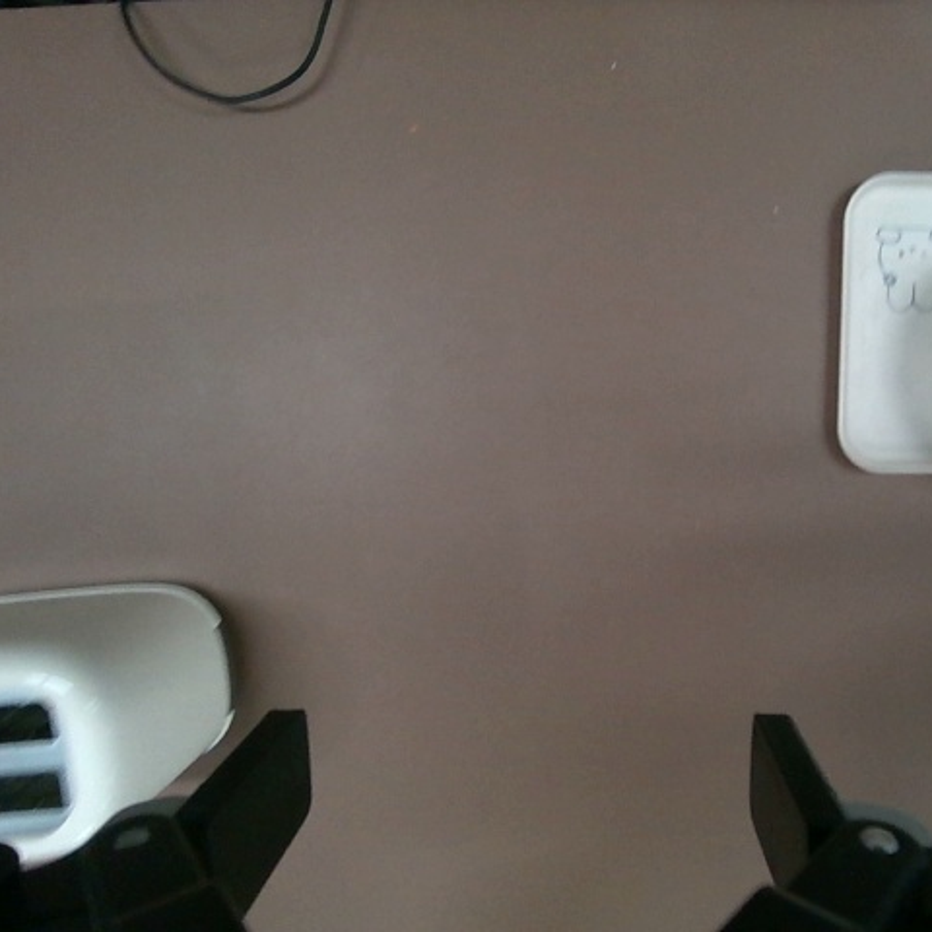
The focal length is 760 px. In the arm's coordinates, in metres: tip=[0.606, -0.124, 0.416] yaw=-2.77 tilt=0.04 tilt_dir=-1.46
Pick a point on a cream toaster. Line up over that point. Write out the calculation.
Cream toaster: pixel (65, 680)
Going straight down, the gripper lands at: (558, 531)
Gap right in the image ≈ -0.278 m
Gap up in the image ≈ -0.059 m
Image right, in the arm's axes = (cos(yaw), sin(yaw)) = (cos(-2.77), sin(-2.77)) = (-0.932, -0.363)
Image up, in the arm's axes = (-sin(yaw), cos(yaw)) = (0.363, -0.932)
Move = gap right × image right + gap up × image up = -0.278 × (-0.932, -0.363) + (-0.059) × (0.363, -0.932) = (0.238, 0.156) m
Target = tip + move = (0.606, -0.124) + (0.238, 0.156) = (0.844, 0.032) m
Distance to move = √(0.238² + 0.156²) = 0.285 m
Already lined up (within 0.02 m)? 0.285 ≥ 0.02, so no
